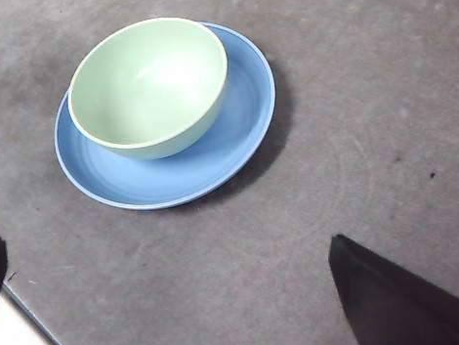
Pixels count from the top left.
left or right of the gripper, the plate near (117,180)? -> Left.
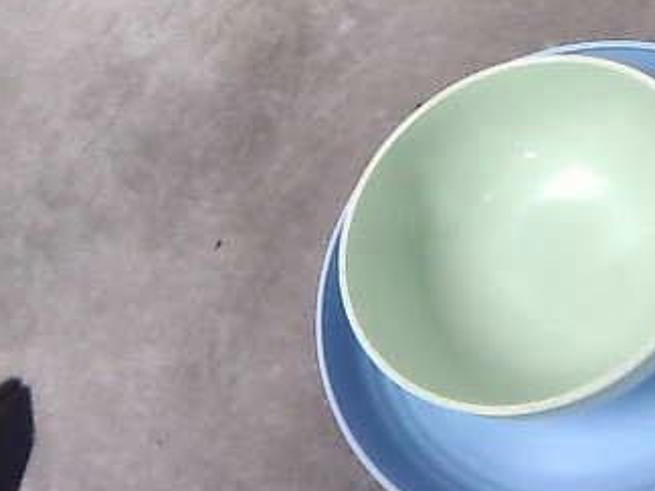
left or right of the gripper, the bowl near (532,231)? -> Right.
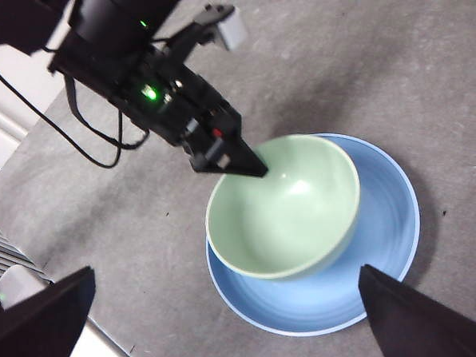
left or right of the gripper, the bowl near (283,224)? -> Right.
